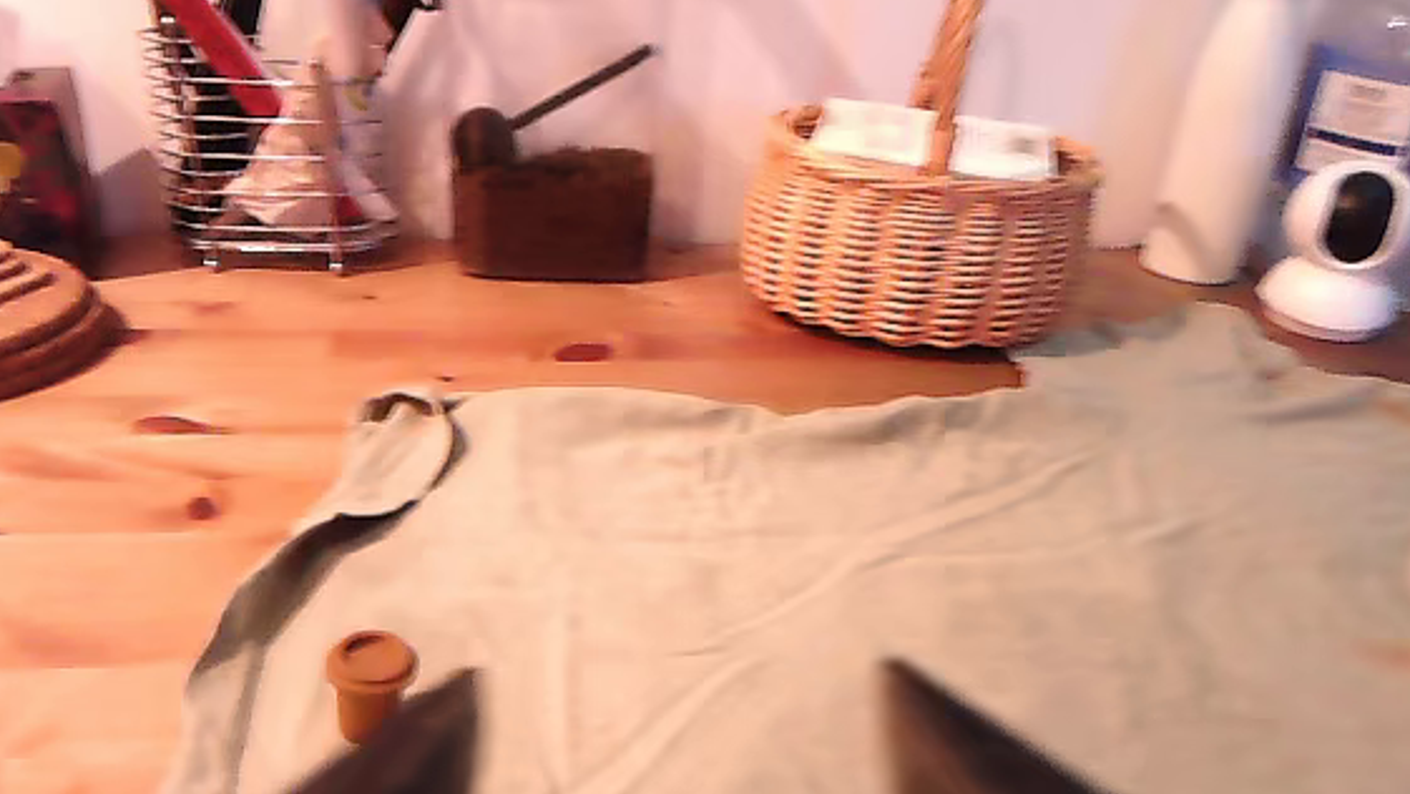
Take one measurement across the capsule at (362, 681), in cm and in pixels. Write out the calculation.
True size ≈ 3.6 cm
Endpoints: (337, 728), (389, 633)
Size in pixels = √((389 - 337)² + (728 - 633)²) = 108 px
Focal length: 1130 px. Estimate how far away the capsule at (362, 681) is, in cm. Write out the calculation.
Distance from the camera = focal length × true size / size in pixels = 1130 × 3.6 / 108 = 37.7 cm
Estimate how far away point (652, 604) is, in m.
0.474
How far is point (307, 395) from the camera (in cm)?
62.5
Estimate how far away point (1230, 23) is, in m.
0.797
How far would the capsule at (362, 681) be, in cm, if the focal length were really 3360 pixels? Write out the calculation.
Distance from the camera = focal length × true size / size in pixels = 3360 × 3.6 / 108 = 112.0 cm
